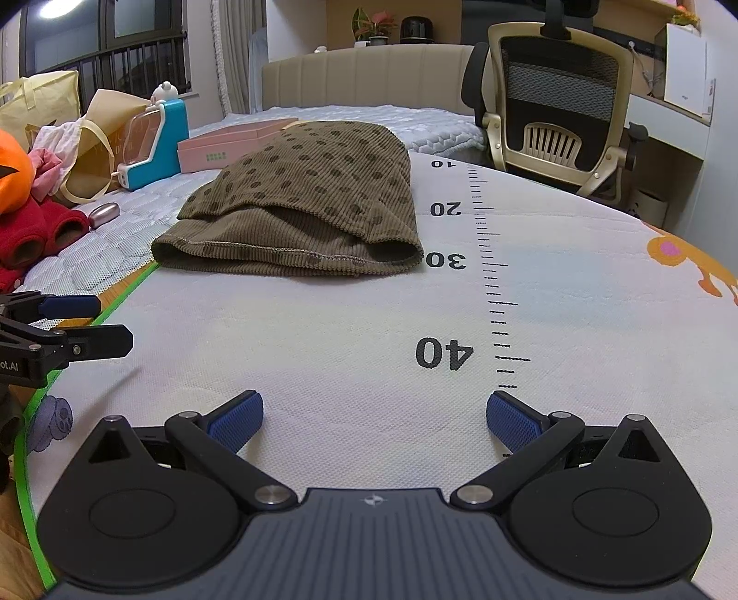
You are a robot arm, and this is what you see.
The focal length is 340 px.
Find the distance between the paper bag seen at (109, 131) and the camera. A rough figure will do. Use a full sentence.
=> Seen from the camera, the paper bag seen at (109, 131) lies at a depth of 53 centimetres.
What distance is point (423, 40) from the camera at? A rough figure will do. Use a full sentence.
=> As far as I can tell, point (423, 40) is 160 centimetres from the camera.
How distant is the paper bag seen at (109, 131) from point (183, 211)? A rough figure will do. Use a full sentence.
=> The 3D distance between point (183, 211) and the paper bag seen at (109, 131) comes to 59 centimetres.
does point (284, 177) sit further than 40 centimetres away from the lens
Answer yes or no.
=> No.
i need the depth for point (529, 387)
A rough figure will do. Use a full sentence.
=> The depth of point (529, 387) is 15 centimetres.
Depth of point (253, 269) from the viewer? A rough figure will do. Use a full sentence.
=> The distance from the camera to point (253, 269) is 23 centimetres.
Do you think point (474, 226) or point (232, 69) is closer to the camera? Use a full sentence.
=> In this photo, of point (474, 226) and point (232, 69), the one closer to the camera is point (474, 226).
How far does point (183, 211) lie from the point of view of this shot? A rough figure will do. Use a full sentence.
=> Point (183, 211) has a depth from the camera of 27 centimetres.
